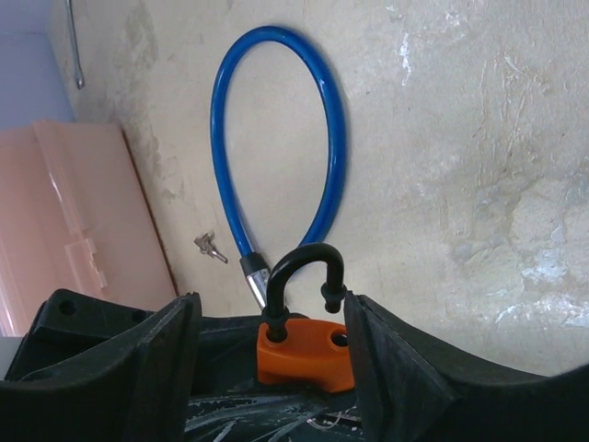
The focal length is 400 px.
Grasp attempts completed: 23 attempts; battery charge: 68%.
If I'm looking through this camera, how far away is the small loose key seen at (204, 245)? Report lengths in metres. The small loose key seen at (204, 245) appears at a camera distance of 0.494 m.
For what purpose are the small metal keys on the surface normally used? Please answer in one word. Unlocking
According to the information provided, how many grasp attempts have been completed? 23 attempts
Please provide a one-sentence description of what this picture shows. A black gripper is positioned around an orange padlock with a black shackle, with a blue cable lock, small keys and a pink box on a worn, pale surface beyond it.
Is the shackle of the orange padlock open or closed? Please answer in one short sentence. The shackle is open.
